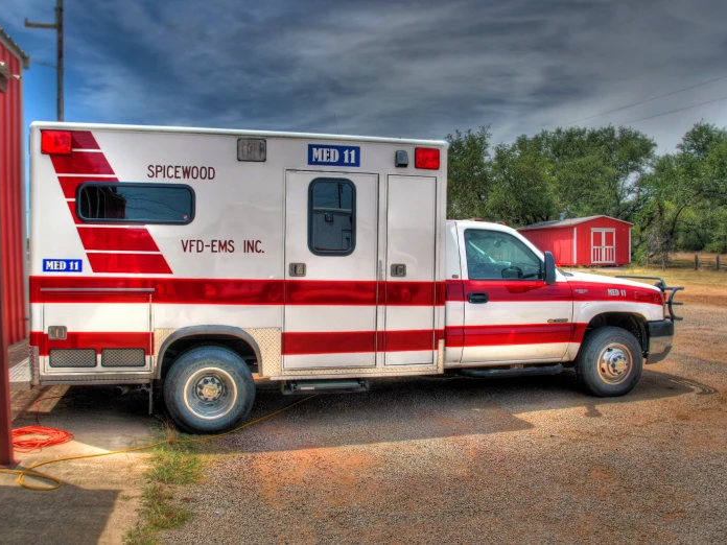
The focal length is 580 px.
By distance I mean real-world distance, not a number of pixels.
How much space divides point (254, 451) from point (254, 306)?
1275 mm

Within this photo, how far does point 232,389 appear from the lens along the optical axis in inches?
206

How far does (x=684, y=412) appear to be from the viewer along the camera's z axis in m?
6.16

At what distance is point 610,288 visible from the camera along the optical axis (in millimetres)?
6654

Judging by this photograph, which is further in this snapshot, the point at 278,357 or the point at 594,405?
the point at 594,405

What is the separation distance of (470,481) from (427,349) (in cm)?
165

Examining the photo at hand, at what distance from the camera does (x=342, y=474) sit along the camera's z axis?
4.46 metres

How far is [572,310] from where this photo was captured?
21.2 feet

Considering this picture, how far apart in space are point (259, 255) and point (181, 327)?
0.95 meters

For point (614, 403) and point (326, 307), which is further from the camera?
point (614, 403)

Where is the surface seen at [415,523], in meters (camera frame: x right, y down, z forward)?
(0.32, 1.58, 3.65)

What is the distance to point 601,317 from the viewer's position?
6877 mm

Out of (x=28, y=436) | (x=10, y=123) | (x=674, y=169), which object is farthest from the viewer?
(x=674, y=169)

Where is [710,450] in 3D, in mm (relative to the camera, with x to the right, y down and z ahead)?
(2967, 1522, 5021)

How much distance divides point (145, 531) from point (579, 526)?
2647 mm

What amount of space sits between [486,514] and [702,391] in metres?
4.64

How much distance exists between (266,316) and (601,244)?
37.8 meters

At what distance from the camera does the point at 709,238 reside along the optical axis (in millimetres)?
44700

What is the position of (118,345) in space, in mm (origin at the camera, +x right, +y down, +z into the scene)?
(-2161, 640, 5056)

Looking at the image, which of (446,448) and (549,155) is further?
(549,155)

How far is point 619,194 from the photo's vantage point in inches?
2278

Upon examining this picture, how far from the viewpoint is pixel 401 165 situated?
18.4 feet

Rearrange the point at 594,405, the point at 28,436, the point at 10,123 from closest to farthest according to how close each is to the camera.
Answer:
the point at 28,436 → the point at 594,405 → the point at 10,123
